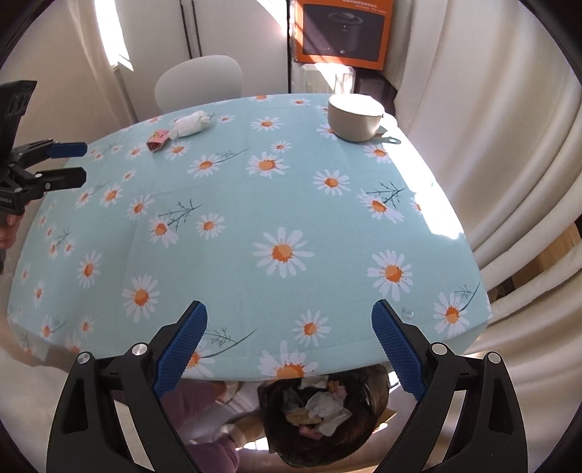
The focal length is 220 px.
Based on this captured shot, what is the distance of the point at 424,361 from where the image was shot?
0.063 metres

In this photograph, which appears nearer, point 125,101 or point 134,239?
point 134,239

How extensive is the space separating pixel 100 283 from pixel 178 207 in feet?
0.549

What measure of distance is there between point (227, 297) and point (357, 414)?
459 millimetres

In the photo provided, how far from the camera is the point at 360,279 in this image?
0.777 ft

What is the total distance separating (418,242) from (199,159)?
1.213 ft

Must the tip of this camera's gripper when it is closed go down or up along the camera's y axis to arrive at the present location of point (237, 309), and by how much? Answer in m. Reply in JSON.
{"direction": "down", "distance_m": 0.034}

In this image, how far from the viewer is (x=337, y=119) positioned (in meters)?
0.338

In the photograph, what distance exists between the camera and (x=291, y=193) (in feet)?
0.994

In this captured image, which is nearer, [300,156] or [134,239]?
[134,239]

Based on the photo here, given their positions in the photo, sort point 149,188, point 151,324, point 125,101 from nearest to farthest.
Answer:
1. point 151,324
2. point 149,188
3. point 125,101

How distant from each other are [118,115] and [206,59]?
692 millimetres

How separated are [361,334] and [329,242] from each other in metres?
0.112

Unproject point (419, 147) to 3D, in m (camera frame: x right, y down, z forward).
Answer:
(0.555, -0.396, 0.747)

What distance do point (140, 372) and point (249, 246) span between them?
0.211m

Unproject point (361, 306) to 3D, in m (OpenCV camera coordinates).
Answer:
(0.080, 0.068, 0.221)

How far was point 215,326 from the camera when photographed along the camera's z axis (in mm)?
214

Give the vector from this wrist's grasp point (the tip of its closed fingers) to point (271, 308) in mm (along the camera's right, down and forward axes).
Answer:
(-16, 31, 95)

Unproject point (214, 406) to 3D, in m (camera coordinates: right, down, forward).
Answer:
(-0.295, 0.677, 0.708)

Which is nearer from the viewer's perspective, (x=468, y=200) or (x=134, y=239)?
(x=134, y=239)

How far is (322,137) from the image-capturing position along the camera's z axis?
0.375 m

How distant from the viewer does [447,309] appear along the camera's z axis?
0.211 metres

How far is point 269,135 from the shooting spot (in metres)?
0.382

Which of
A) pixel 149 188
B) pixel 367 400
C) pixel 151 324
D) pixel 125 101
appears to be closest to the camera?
pixel 151 324

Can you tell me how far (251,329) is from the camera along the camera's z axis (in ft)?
0.696

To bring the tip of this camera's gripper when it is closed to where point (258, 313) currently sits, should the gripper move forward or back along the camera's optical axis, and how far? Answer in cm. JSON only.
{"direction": "forward", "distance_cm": 9.2}

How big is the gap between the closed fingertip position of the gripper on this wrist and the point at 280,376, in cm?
10.9
